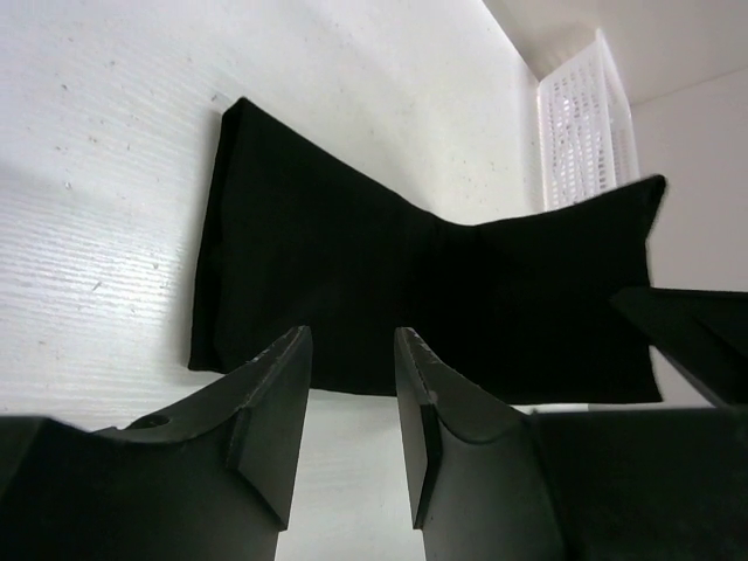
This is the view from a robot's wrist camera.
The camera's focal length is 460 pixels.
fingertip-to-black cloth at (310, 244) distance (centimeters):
15.4
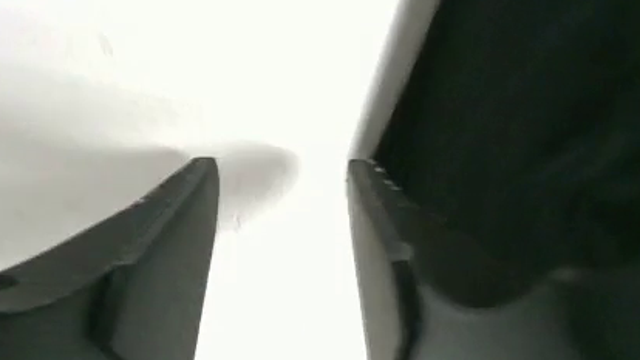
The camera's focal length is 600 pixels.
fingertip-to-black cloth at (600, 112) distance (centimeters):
10.9
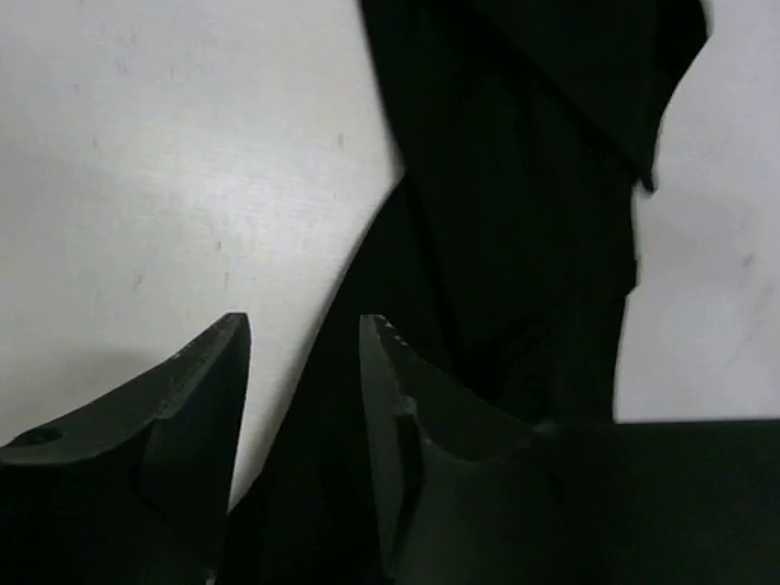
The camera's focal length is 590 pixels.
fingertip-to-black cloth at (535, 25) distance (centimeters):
21.3
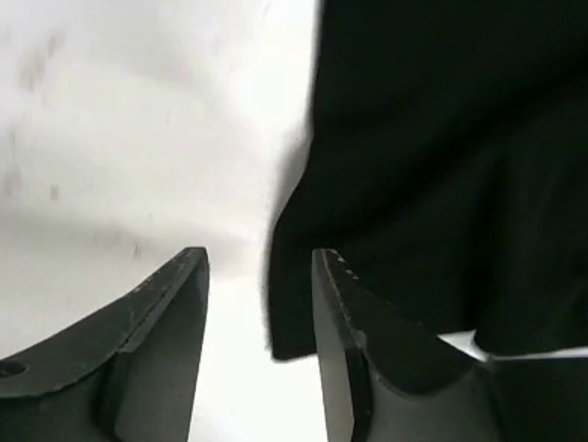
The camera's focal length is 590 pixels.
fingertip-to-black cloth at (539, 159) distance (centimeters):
11.5
